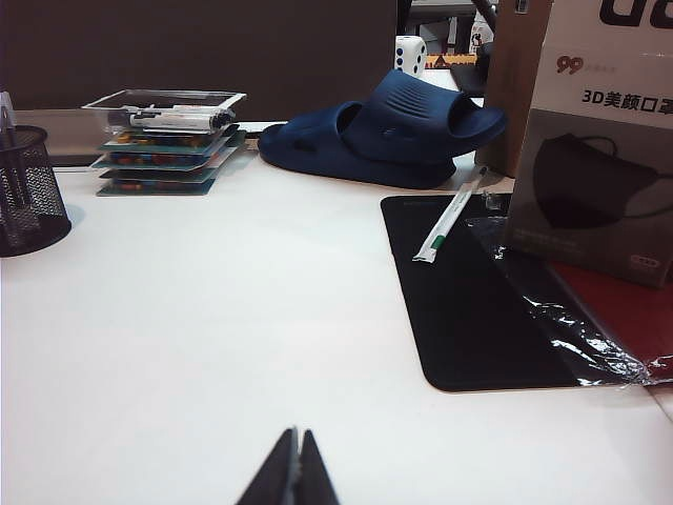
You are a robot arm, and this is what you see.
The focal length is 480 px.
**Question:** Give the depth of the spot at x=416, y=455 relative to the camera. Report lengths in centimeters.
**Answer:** The spot at x=416, y=455 sits about 25.9 centimeters away.

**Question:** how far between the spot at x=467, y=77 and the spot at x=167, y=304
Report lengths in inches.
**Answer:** They're about 35.4 inches apart.

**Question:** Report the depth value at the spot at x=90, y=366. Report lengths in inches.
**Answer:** Around 12.5 inches.

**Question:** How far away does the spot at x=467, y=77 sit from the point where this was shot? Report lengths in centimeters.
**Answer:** Maybe 105.4 centimeters.

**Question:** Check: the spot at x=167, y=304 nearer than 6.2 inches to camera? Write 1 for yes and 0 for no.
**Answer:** 0

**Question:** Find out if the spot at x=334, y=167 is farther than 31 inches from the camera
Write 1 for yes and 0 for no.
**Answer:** 0

